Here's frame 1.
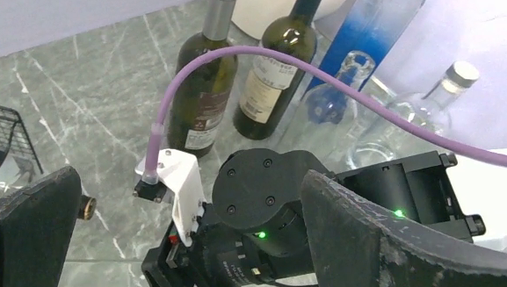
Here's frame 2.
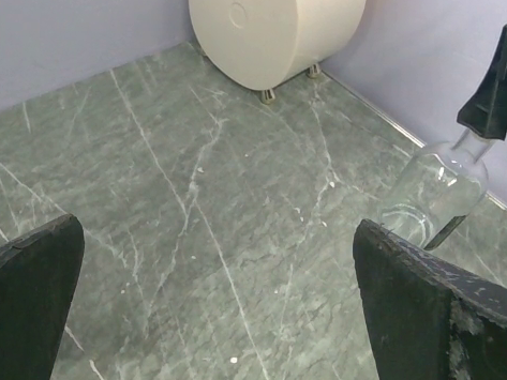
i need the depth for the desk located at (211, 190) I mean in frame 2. 0.640 metres
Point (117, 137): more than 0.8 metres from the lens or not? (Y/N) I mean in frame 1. N
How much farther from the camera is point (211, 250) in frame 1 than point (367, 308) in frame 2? 0.182 metres
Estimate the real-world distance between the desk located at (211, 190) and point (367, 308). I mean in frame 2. 0.511 metres
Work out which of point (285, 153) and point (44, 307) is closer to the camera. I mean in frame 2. point (44, 307)
